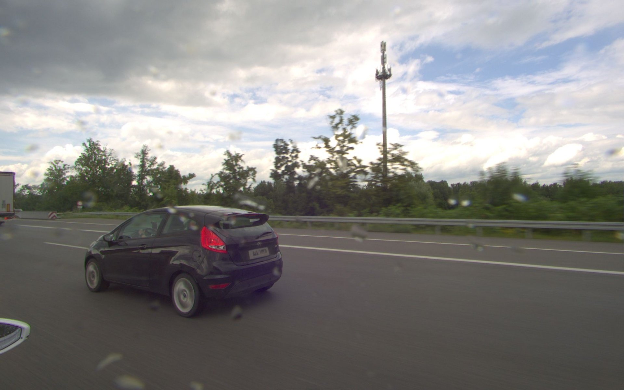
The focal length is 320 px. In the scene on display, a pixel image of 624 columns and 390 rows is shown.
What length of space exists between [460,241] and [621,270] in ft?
19.8

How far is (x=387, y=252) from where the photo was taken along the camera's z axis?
33.1 ft

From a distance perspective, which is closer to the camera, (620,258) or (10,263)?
(10,263)

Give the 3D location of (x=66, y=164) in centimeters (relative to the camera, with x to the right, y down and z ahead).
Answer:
(-5476, -770, 7093)

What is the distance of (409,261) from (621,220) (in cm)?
1323

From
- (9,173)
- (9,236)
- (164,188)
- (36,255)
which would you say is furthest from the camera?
(164,188)

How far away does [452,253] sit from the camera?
9741 millimetres

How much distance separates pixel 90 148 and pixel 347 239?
65631 millimetres

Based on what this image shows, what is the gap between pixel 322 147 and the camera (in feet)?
92.8

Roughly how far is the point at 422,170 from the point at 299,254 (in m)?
25.7

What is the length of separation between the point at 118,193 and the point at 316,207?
136 feet

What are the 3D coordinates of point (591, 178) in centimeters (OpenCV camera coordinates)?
(1573, -119, 1801)

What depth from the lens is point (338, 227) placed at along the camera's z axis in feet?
64.8

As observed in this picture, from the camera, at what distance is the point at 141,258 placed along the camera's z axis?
4746 mm

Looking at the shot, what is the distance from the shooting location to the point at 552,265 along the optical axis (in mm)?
7874

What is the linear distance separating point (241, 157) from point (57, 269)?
31.6 meters

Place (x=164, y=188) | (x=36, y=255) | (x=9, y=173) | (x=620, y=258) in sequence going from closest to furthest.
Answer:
(x=620, y=258)
(x=36, y=255)
(x=9, y=173)
(x=164, y=188)

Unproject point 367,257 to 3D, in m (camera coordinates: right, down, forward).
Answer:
(1.53, 1.52, 8.87)

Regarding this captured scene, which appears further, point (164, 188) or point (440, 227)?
point (164, 188)

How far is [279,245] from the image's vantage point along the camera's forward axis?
366cm

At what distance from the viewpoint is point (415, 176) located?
1127 inches

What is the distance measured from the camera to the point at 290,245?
3.70 meters

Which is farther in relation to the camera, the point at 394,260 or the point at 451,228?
the point at 451,228
